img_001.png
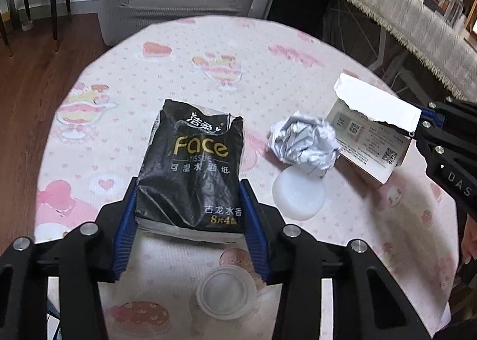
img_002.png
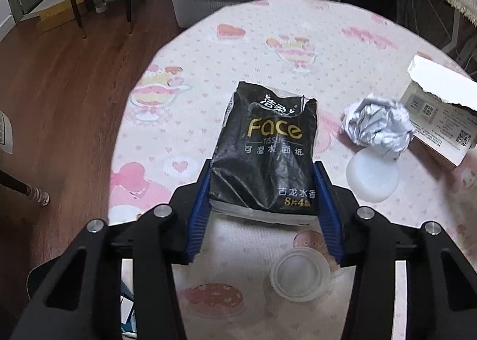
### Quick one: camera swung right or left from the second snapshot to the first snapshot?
right

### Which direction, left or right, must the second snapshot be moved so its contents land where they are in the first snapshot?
left

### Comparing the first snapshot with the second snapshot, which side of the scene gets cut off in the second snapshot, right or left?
right

